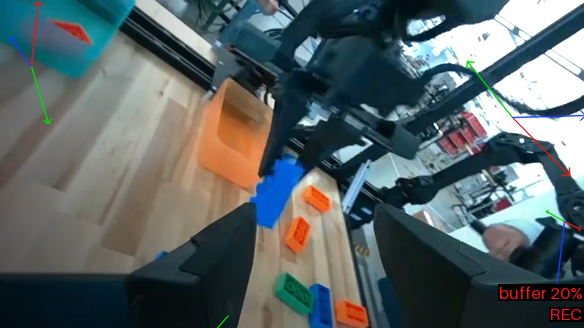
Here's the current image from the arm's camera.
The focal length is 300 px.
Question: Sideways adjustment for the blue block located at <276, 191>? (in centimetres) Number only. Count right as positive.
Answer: -2.7

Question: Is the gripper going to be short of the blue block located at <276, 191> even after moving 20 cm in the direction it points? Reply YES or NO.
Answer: NO.

